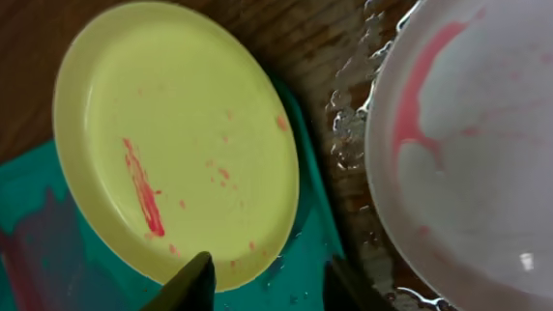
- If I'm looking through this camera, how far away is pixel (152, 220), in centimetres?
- Around 23.8 centimetres.
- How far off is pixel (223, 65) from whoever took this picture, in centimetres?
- Around 18.3 centimetres.
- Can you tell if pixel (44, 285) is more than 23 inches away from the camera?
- No.
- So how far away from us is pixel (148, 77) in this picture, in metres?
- Around 0.205 metres.
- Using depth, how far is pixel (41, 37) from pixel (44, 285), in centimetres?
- Around 25.8 centimetres.
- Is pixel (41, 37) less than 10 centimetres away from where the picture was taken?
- No.
